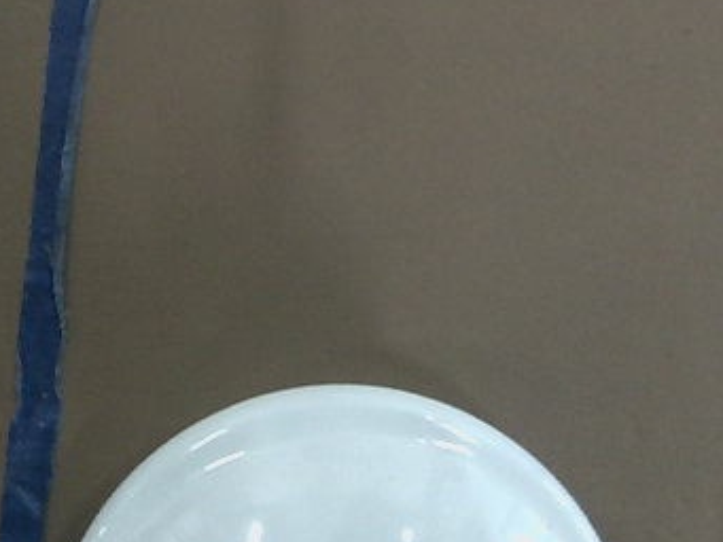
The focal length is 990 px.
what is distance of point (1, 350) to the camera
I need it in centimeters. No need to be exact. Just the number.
19
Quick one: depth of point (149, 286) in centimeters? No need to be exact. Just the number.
19
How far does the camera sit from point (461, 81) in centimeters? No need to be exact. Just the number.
19
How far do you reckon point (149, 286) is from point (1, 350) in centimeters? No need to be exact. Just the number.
3
